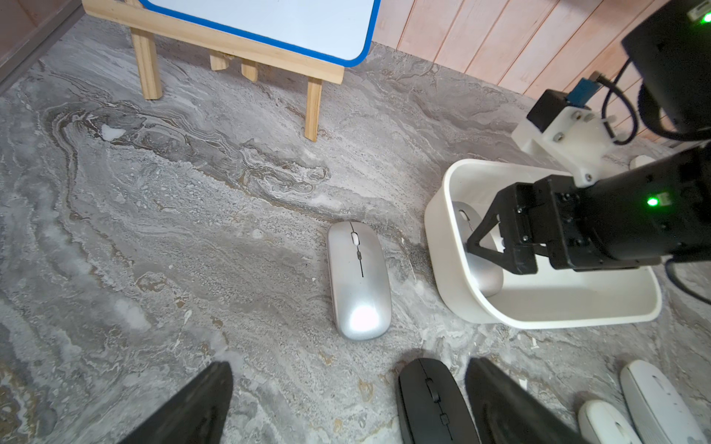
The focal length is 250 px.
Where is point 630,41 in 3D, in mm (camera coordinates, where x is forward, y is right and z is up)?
(120, 136, 84)

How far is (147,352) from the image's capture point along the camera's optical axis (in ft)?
0.617

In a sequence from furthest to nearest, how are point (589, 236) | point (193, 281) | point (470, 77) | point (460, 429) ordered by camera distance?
point (470, 77) > point (193, 281) > point (460, 429) > point (589, 236)

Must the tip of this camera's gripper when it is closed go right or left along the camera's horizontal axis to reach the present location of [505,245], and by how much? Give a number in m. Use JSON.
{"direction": "right", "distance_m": 0.121}

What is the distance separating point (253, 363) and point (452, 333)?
0.617ft

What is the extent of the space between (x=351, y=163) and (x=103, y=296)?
0.850 feet

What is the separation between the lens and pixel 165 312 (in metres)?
0.201

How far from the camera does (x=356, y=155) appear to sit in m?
0.318

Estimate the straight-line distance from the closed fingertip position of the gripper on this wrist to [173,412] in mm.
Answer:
55

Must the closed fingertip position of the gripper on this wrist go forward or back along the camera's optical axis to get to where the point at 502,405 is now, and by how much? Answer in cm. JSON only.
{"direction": "back", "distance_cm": 2.0}

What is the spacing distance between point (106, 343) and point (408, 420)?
235 millimetres

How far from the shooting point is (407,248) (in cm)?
28.0

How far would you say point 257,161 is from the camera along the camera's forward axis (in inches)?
11.01

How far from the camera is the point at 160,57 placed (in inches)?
12.05

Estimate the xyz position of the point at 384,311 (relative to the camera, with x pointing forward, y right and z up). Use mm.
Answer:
(222, 31, -71)

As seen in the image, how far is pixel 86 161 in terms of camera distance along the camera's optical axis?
9.25 inches

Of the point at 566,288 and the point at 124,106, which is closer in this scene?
the point at 124,106

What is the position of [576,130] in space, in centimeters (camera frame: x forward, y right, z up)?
(20.3, 18.5, 7.4)

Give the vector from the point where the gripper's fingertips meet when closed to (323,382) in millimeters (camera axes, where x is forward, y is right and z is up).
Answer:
(112, -22, -71)

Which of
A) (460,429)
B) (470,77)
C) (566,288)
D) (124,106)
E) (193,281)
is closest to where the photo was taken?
(460,429)

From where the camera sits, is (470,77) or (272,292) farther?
(470,77)

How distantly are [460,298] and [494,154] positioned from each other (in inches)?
10.24

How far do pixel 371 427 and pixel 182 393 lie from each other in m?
0.180

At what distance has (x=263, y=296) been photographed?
22.4 centimetres

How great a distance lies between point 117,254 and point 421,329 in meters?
0.279

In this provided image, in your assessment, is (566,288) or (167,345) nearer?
(167,345)

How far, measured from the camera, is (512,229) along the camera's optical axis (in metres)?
0.189
